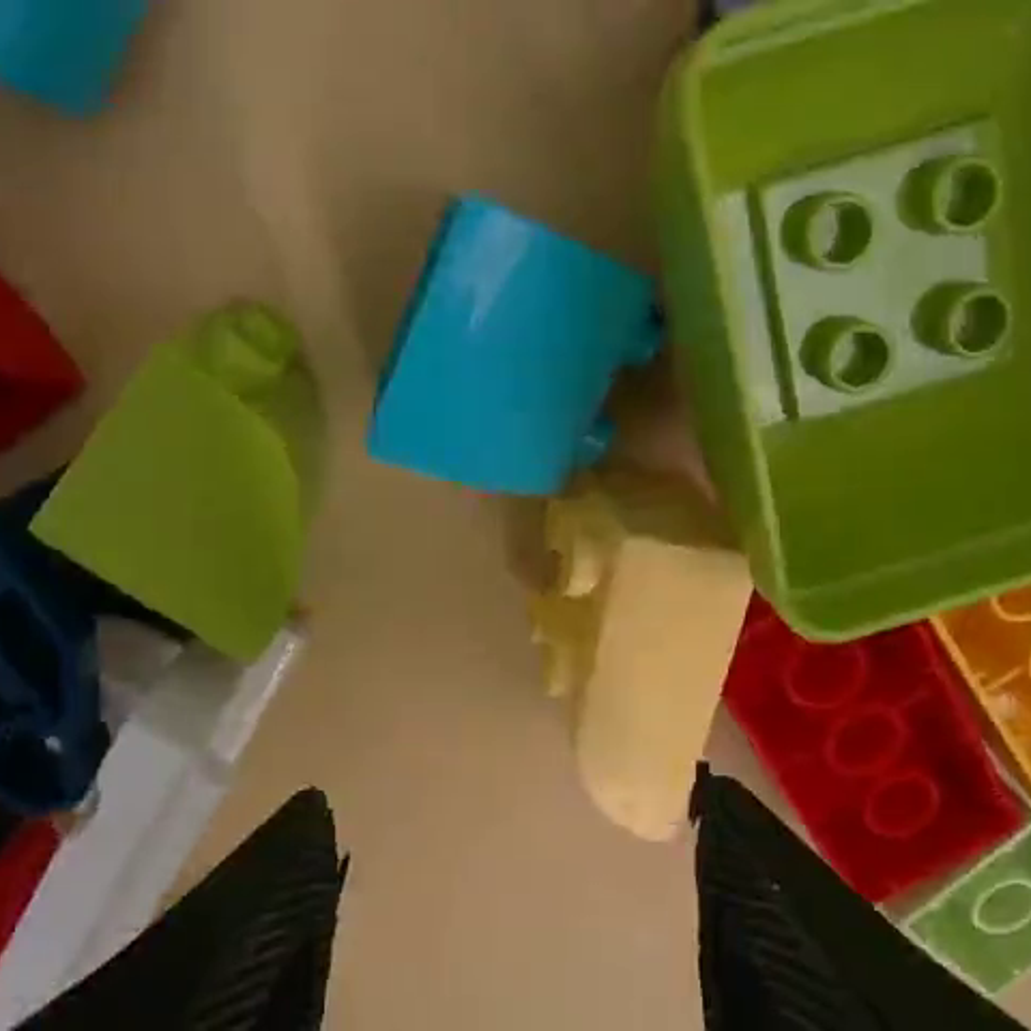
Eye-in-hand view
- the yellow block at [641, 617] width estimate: 3 cm
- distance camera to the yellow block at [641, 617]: 11 cm
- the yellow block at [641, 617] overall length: 4 cm
